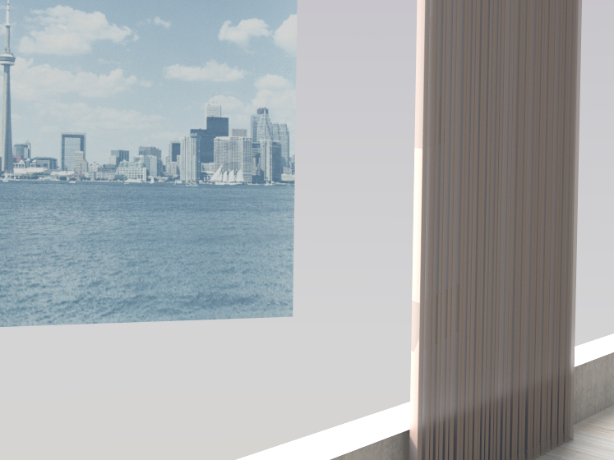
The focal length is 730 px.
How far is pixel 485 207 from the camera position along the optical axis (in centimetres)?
255

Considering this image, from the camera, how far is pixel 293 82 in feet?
107

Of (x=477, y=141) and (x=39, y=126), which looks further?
(x=39, y=126)

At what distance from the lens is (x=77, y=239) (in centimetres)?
3053

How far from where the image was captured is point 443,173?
7.74ft

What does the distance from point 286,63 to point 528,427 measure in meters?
30.7

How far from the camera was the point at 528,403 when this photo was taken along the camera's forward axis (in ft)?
9.27

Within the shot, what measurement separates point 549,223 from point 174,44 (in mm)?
30014

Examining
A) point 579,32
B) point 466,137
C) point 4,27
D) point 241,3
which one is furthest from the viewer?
point 241,3

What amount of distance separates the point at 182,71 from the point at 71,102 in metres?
4.80

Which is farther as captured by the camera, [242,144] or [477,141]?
[242,144]

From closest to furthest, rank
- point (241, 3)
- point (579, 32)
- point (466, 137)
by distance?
1. point (466, 137)
2. point (579, 32)
3. point (241, 3)

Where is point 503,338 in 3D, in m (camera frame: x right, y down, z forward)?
(0.72, 0.40, 2.68)

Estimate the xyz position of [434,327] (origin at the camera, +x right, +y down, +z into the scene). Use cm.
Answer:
(41, 31, 235)

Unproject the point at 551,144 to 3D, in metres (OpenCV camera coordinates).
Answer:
(0.96, -0.34, 2.87)

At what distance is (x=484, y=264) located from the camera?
2560 millimetres

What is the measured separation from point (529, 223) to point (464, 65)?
73cm

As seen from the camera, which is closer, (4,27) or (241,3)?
(4,27)

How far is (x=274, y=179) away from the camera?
3261cm

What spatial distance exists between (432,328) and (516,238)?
59 centimetres

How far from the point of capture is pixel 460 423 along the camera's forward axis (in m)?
2.49

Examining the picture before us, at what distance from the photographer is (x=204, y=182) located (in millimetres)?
31774

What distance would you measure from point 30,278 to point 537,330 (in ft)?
98.3
